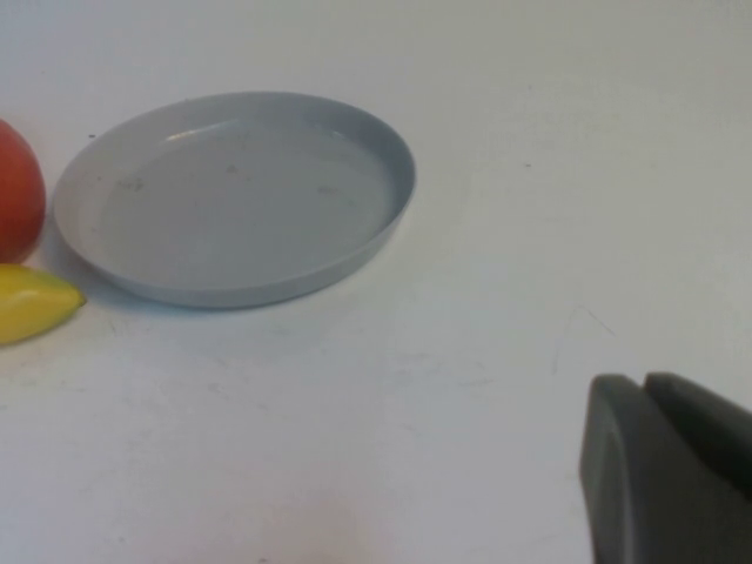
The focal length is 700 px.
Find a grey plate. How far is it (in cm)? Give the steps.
Position in the image: (363, 229)
Endpoints: (53, 200), (408, 200)
Apparent size = 408 − 53 = 355 px
Real size ≈ 18.1 cm
Distance = focal length × real size / apparent size = 700 × 18.1 / 355 = 35.7 cm
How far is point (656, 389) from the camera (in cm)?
10.9
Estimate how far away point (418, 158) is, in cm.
41.3
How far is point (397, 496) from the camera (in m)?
0.249
